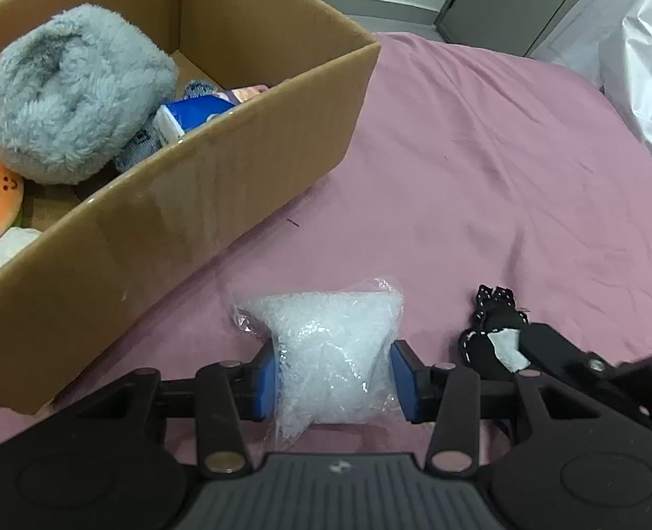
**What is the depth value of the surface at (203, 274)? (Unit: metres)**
0.178 metres

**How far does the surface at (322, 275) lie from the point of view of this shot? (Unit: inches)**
7.5 inches

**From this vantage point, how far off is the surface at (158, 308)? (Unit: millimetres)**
165 millimetres

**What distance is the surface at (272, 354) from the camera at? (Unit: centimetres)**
12.5 centimetres

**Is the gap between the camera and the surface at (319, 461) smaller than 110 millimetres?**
yes

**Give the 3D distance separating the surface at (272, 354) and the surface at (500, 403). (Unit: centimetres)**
7.3 centimetres

